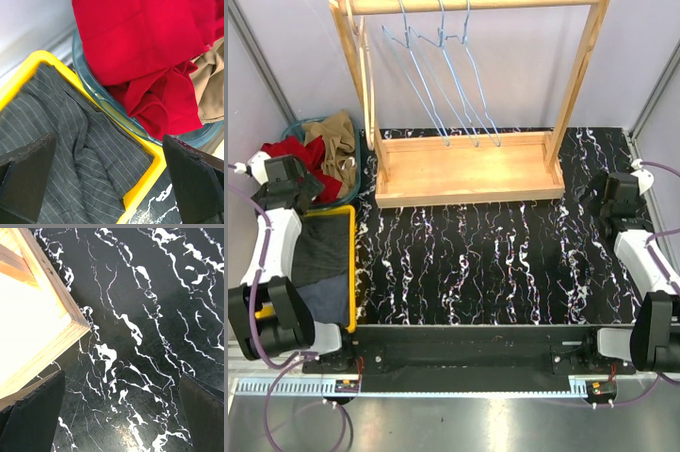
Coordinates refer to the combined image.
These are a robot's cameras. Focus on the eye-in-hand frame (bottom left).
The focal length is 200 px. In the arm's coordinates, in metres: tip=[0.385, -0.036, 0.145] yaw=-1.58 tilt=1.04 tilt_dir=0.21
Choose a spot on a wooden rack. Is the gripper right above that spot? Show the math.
Wooden rack: pixel (18, 329)
Going straight down, the gripper lands at: (155, 377)
Offset right in the picture ≈ -0.240 m
Offset up in the picture ≈ 0.087 m
Picture right, in the arm's axes = (cos(yaw), sin(yaw)) = (cos(-1.58), sin(-1.58)) = (-0.009, -1.000)
Picture up, in the arm's axes = (-sin(yaw), cos(yaw)) = (1.000, -0.009)
Move = offset right * picture right + offset up * picture up = -0.240 * (-0.009, -1.000) + 0.087 * (1.000, -0.009) = (0.089, 0.239) m
Goal = tip + move = (0.385, -0.036) + (0.089, 0.239) = (0.474, 0.203) m
Length of the move = sqrt(0.089^2 + 0.239^2) = 0.255 m
Lined up (within 0.02 m)? 0.255 >= 0.02, so no
